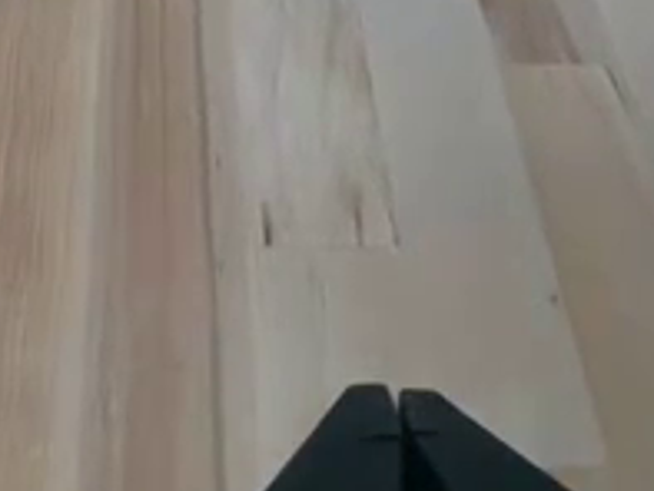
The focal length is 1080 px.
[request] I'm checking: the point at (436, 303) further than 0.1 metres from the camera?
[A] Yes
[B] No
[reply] A
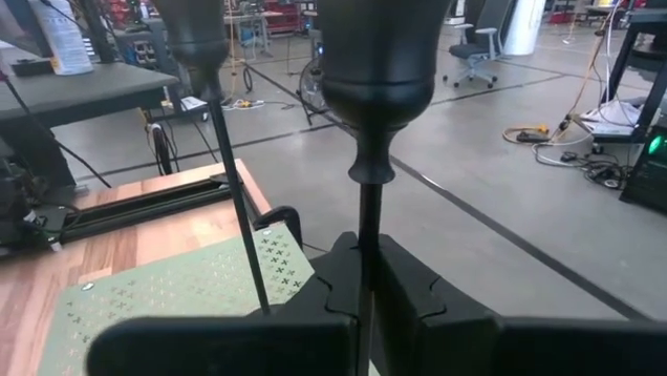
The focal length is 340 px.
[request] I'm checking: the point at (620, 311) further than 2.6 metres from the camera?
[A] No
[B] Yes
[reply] A
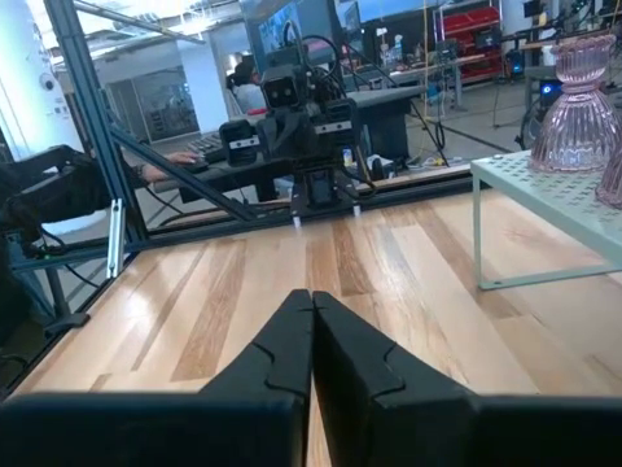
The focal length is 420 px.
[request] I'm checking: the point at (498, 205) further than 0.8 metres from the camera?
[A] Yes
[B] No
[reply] B
